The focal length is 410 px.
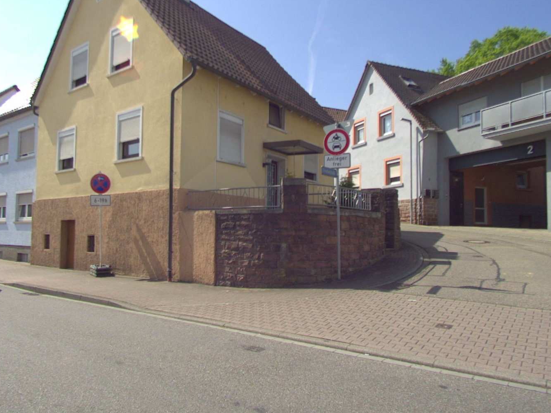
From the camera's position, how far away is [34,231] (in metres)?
14.7

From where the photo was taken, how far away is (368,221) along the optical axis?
10183 millimetres

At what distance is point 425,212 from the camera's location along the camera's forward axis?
69.1 feet

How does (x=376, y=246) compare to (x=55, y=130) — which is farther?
(x=55, y=130)

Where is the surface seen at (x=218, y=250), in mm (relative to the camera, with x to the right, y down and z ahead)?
(-1338, 1000, 9473)

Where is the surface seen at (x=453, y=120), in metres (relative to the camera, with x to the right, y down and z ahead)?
(8.59, -4.09, 20.93)

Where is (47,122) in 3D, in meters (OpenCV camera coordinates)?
(-8.49, -3.06, 14.64)

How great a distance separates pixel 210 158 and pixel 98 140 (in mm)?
4066

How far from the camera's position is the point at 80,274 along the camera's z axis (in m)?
12.3

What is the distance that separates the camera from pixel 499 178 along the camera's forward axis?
23.4 m

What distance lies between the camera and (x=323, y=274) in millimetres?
8839

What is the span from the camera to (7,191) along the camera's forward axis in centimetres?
1702

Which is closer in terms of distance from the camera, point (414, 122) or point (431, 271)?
point (431, 271)

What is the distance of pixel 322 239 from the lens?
897 cm

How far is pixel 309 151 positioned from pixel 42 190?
10.1 metres

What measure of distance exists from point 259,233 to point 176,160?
3201 mm

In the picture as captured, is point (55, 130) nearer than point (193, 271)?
No

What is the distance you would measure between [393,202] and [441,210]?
10.3 m

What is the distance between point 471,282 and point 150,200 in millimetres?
7848

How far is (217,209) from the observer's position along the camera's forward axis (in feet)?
37.7

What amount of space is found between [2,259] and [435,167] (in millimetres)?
19218

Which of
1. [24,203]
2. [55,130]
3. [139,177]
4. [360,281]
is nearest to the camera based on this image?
[360,281]

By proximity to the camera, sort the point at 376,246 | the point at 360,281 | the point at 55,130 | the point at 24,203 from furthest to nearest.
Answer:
the point at 24,203 → the point at 55,130 → the point at 376,246 → the point at 360,281
